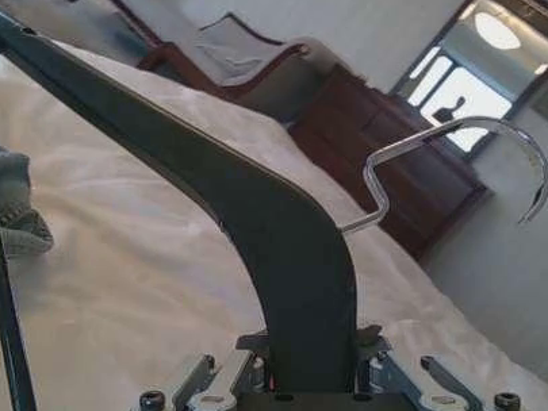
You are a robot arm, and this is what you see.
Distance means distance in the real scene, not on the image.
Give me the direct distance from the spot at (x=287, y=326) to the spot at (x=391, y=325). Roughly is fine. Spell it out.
eighty-eight centimetres

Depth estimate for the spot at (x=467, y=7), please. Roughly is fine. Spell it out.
three hundred thirty-two centimetres

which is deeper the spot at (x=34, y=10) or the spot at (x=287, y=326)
the spot at (x=34, y=10)

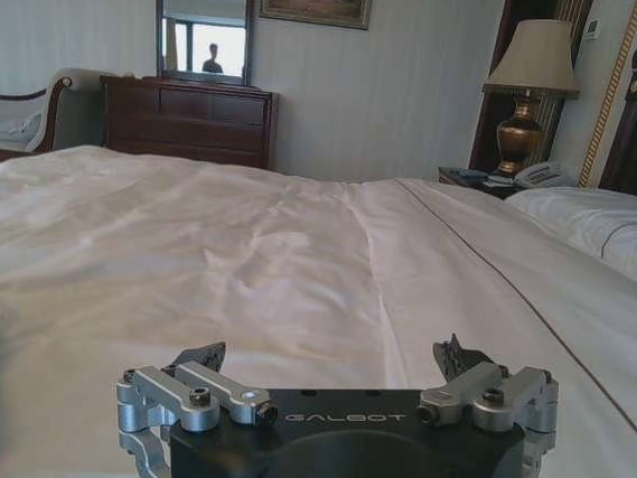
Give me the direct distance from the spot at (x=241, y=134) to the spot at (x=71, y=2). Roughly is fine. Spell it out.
one hundred sixty-seven centimetres

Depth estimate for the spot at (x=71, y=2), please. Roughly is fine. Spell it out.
three hundred twenty-two centimetres

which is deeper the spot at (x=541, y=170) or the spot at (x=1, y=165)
the spot at (x=541, y=170)

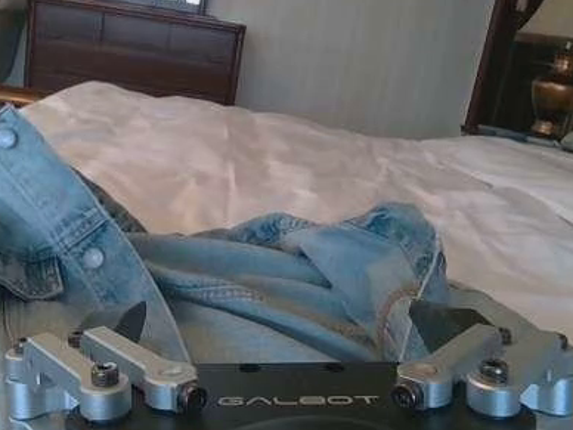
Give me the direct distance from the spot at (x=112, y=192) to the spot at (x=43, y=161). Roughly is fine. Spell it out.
twenty-seven centimetres

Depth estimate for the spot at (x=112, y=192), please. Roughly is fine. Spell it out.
seventy-four centimetres

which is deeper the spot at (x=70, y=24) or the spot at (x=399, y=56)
the spot at (x=399, y=56)

